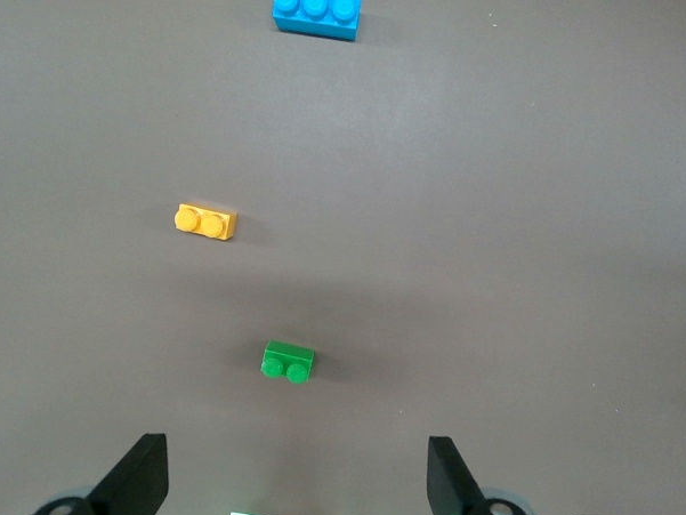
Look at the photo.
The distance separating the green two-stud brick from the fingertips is 40.5 centimetres.
